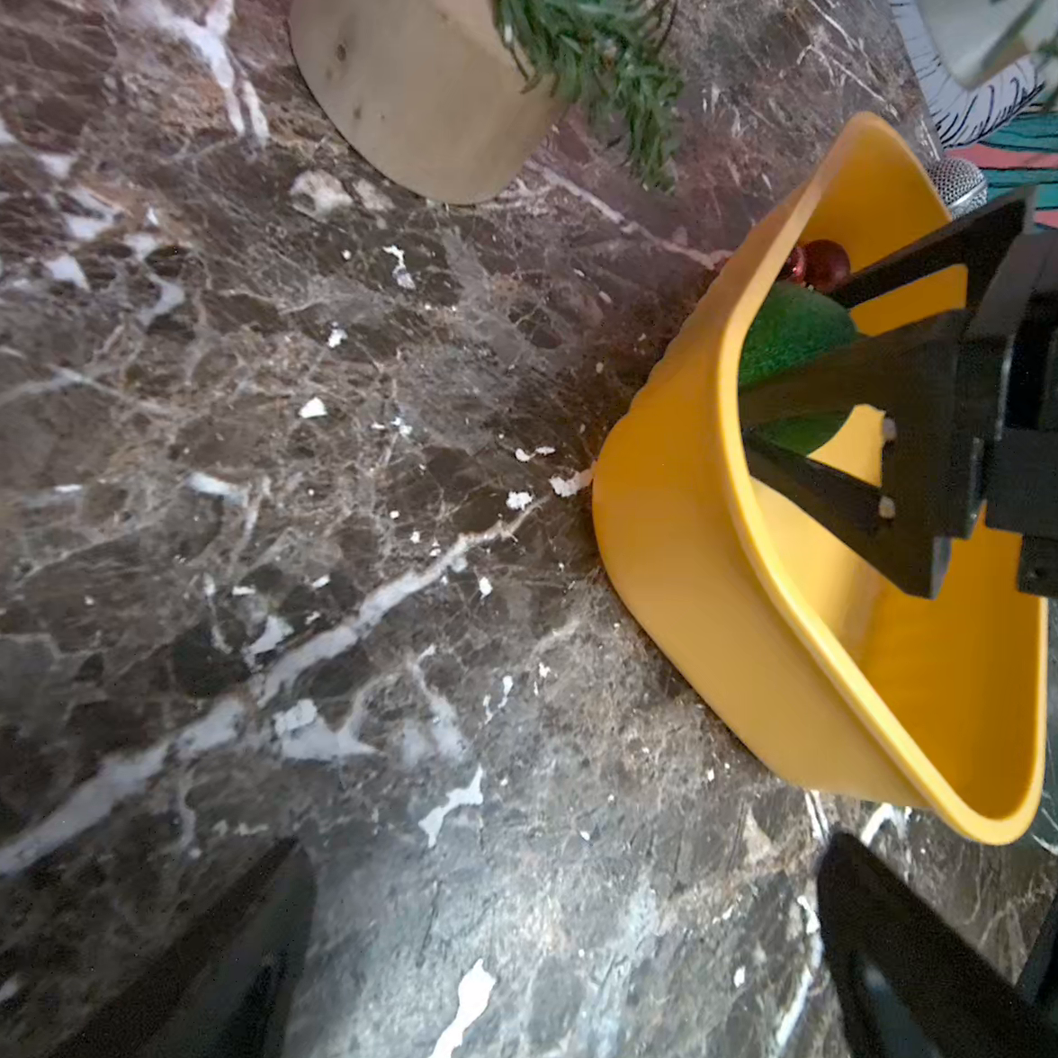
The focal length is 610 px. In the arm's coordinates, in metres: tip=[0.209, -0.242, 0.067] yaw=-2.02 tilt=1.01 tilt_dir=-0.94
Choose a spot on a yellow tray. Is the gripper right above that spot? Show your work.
Yellow tray: pixel (850, 710)
Where the gripper would land: (417, 839)
Gap right in the picture ~ 0.077 m
Gap up in the picture ~ 0.026 m
Picture right, in the arm's axes = (cos(yaw), sin(yaw)) = (cos(-2.02), sin(-2.02)) = (-0.434, -0.901)
Picture up, in the arm's axes = (-sin(yaw), cos(yaw)) = (0.901, -0.434)
Move = gap right * picture right + gap up * picture up = 0.077 * (-0.434, -0.901) + 0.026 * (0.901, -0.434) = (-0.010, -0.081) m
New position = tip + move = (0.209, -0.242) + (-0.010, -0.081) = (0.199, -0.323) m
Distance to move = sqrt((-0.010)**2 + (-0.081)**2) = 0.082 m
Lined up (within 0.02 m)? 0.082 >= 0.02, so no
